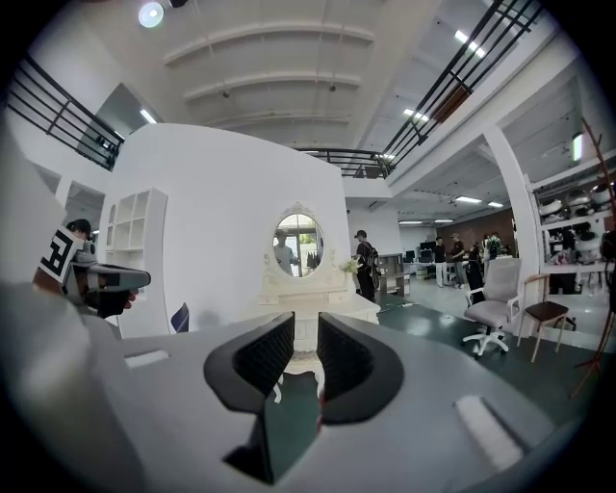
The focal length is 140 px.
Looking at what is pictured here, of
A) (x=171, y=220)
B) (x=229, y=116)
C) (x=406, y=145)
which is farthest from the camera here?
(x=229, y=116)

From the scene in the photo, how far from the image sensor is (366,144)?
4432 mm

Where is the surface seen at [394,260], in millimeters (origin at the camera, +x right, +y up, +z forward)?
(2621, -521, 3891)

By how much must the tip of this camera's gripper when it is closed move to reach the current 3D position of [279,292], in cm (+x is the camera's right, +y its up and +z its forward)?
(-20.8, -36.3, 107.4)

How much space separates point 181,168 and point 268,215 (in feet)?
3.709

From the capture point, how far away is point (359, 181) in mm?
3024

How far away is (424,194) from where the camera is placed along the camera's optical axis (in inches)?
121.81

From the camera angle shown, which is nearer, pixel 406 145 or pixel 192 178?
pixel 192 178

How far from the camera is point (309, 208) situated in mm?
1298

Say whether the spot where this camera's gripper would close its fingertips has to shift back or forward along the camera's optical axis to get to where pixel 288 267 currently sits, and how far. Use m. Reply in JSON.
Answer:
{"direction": "forward", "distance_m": 1.178}

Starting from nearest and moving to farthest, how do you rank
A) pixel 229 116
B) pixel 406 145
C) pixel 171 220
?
pixel 171 220
pixel 406 145
pixel 229 116

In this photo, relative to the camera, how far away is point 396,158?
2.832 m

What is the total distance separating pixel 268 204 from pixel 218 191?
0.505 metres

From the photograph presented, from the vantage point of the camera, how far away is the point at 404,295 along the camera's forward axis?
353.9 centimetres

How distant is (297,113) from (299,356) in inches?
233.53

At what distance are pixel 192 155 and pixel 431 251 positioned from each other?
675.5 centimetres

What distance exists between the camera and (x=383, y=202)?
11.324 feet

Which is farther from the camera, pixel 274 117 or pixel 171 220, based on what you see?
pixel 274 117

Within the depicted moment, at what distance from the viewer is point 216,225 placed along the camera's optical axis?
3.901 feet

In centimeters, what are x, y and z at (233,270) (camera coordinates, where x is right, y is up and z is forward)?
(-62.5, -23.8, 118.3)

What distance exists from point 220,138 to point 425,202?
4.847m

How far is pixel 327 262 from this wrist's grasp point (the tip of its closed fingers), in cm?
118.8

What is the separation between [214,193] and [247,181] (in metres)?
0.343

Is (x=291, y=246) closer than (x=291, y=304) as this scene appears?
No

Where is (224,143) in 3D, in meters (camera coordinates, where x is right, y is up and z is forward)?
(-0.898, 1.105, 1.323)

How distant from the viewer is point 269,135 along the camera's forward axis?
4.681m

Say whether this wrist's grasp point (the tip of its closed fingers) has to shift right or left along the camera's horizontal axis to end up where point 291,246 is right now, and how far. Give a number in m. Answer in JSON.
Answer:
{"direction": "left", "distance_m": 0.121}
